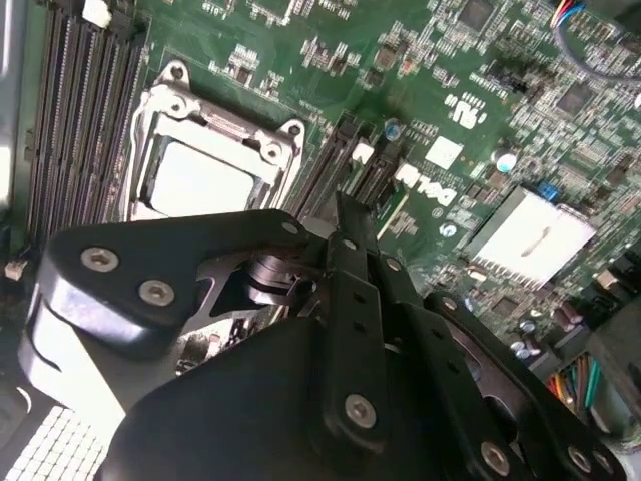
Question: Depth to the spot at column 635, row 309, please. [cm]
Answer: About 19.1 cm.

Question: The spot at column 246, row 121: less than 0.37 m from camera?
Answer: Yep.

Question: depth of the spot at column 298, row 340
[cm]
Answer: About 8.4 cm.

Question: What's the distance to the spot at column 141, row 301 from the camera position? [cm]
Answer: About 7.1 cm.

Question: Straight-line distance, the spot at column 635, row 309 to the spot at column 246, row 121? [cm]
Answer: About 20.6 cm.

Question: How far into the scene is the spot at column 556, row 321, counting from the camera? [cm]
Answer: About 23.4 cm.

